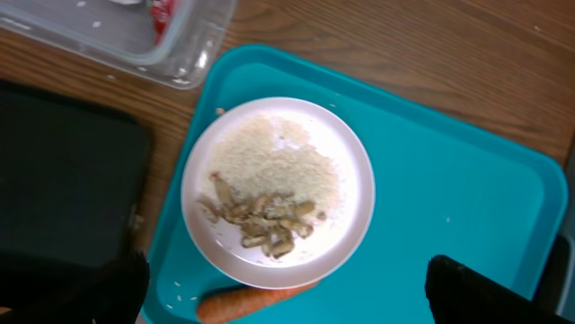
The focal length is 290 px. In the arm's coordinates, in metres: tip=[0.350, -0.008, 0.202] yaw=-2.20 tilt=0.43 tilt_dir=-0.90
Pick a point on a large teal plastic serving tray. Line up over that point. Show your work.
Large teal plastic serving tray: pixel (472, 190)
Going straight down, the gripper lands at: (263, 188)
Offset right in the picture ≈ 0.235 m
Offset up in the picture ≈ -0.005 m
Picture right, in the arm's axes = (cos(yaw), sin(yaw)) = (cos(-2.20), sin(-2.20)) = (-0.589, -0.808)
Picture up, in the arm's axes = (-sin(yaw), cos(yaw)) = (0.808, -0.589)
Move = offset right × picture right + offset up × picture up = 0.235 × (-0.589, -0.808) + (-0.005) × (0.808, -0.589) = (-0.142, -0.187) m
New position = tip + move = (0.350, -0.008) + (-0.142, -0.187) = (0.208, -0.195) m
Length of the move = √((-0.142)² + (-0.187)²) = 0.235 m
Lined up already (within 0.02 m)? 0.235 ≥ 0.02, so no
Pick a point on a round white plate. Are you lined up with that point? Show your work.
Round white plate: pixel (320, 253)
Going straight down, the gripper lands at: (263, 188)
Offset right in the picture ≈ 0.061 m
Offset up in the picture ≈ -0.070 m
Picture right, in the arm's axes = (cos(yaw), sin(yaw)) = (cos(-2.20), sin(-2.20)) = (-0.589, -0.808)
Picture up, in the arm's axes = (-sin(yaw), cos(yaw)) = (0.808, -0.589)
Move = offset right × picture right + offset up × picture up = 0.061 × (-0.589, -0.808) + (-0.070) × (0.808, -0.589) = (-0.092, -0.008) m
New position = tip + move = (0.350, -0.008) + (-0.092, -0.008) = (0.258, -0.016) m
Length of the move = √((-0.092)² + (-0.008)²) = 0.092 m
Lined up (within 0.02 m)? 0.092 ≥ 0.02, so no
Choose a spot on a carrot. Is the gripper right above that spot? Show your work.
Carrot: pixel (226, 306)
Going straight down, the gripper lands at: (263, 188)
Offset right in the picture ≈ -0.034 m
Offset up in the picture ≈ -0.116 m
Picture right, in the arm's axes = (cos(yaw), sin(yaw)) = (cos(-2.20), sin(-2.20)) = (-0.589, -0.808)
Picture up, in the arm's axes = (-sin(yaw), cos(yaw)) = (0.808, -0.589)
Move = offset right × picture right + offset up × picture up = -0.034 × (-0.589, -0.808) + (-0.116) × (0.808, -0.589) = (-0.074, 0.096) m
New position = tip + move = (0.350, -0.008) + (-0.074, 0.096) = (0.276, 0.088) m
Length of the move = √((-0.074)² + 0.096²) = 0.121 m
Lined up (within 0.02 m)? 0.121 ≥ 0.02, so no
